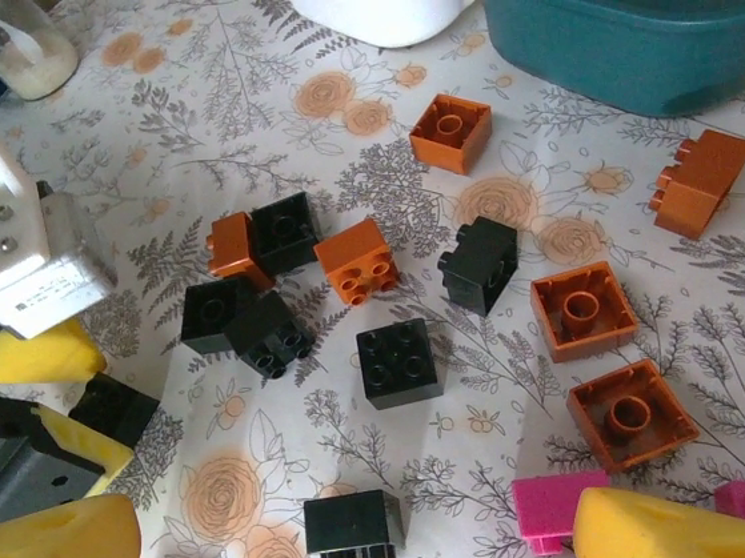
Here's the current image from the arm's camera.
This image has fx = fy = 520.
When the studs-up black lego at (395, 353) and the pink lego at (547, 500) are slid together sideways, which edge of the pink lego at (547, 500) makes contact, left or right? left
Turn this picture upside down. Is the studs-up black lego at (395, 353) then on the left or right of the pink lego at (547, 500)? right
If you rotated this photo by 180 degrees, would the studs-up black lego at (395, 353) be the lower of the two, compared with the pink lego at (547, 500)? yes
